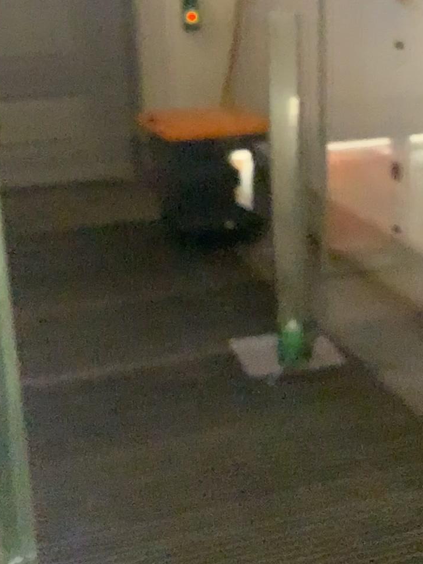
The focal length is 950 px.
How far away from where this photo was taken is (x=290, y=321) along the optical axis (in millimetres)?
4097

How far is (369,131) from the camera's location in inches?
174

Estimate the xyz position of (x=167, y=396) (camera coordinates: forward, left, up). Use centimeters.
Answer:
(355, 16, -42)

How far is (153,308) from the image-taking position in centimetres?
446

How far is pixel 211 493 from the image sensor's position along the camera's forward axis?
9.51 feet

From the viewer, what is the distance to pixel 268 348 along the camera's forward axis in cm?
373

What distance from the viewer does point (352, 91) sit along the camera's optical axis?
4522 millimetres

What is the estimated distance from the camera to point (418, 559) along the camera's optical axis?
8.30ft

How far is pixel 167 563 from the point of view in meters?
2.56

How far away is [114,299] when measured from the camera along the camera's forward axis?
15.1 feet

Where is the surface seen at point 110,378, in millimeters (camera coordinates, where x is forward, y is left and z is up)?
(3707, 392, -374)

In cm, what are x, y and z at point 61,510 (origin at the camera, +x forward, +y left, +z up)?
(281, 44, -67)
